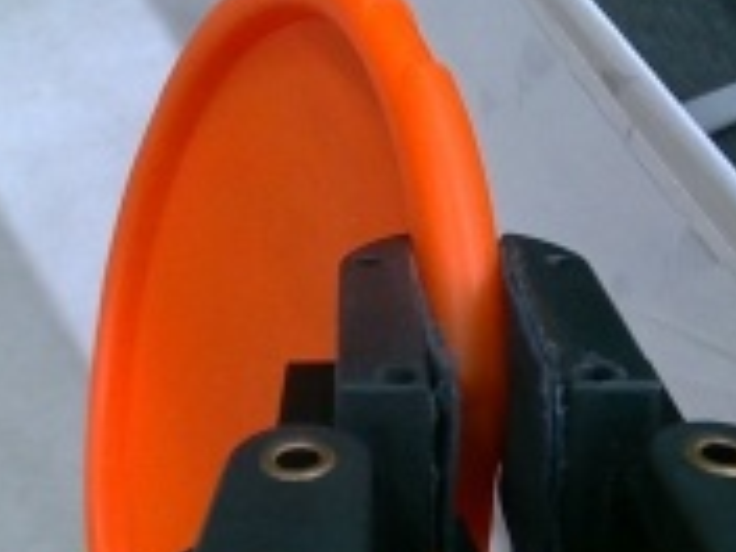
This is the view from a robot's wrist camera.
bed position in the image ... Not in frame
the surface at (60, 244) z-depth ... 424 millimetres
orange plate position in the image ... (273, 328)
